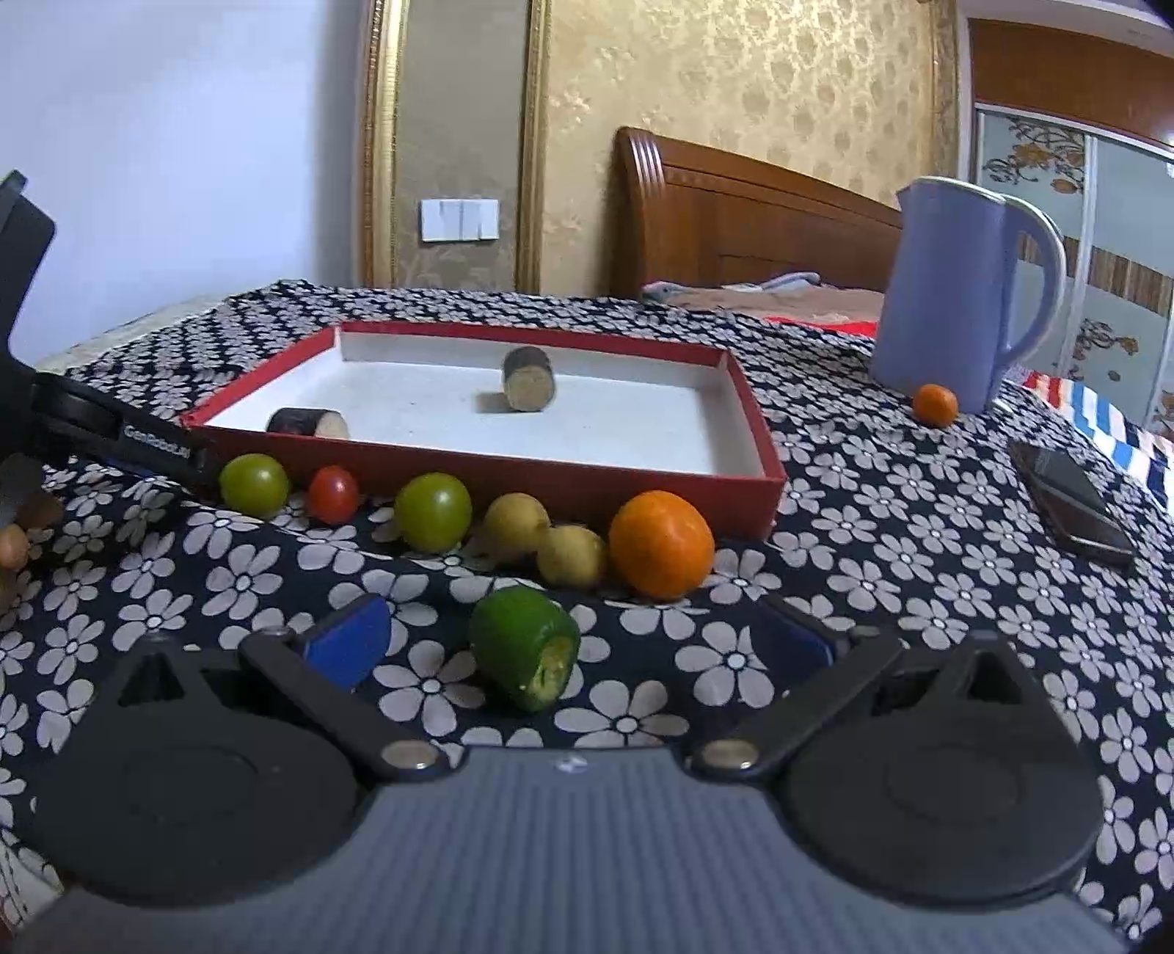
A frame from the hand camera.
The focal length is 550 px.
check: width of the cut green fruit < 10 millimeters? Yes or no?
No

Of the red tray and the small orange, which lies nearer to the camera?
The red tray

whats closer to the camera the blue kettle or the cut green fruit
The cut green fruit

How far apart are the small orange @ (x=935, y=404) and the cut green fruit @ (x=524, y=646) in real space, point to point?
Approx. 426 millimeters

